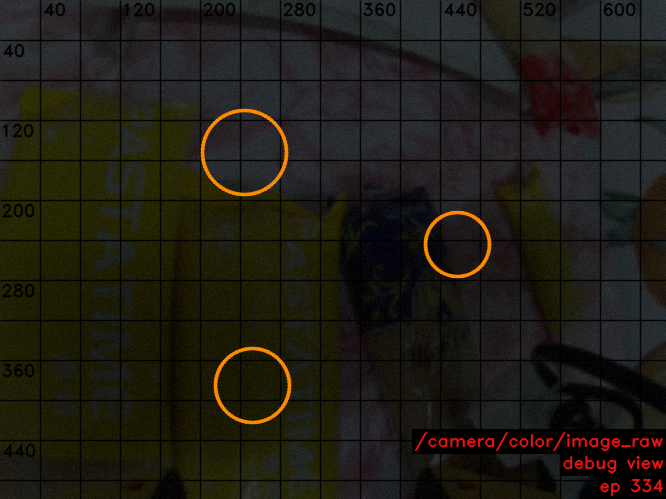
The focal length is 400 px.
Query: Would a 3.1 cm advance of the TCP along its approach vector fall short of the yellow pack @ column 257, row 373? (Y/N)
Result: Y
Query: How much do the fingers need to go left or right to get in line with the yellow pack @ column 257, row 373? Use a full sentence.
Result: To be in line with the yellow pack @ column 257, row 373, the fingertips should slide 0.8 cm left.
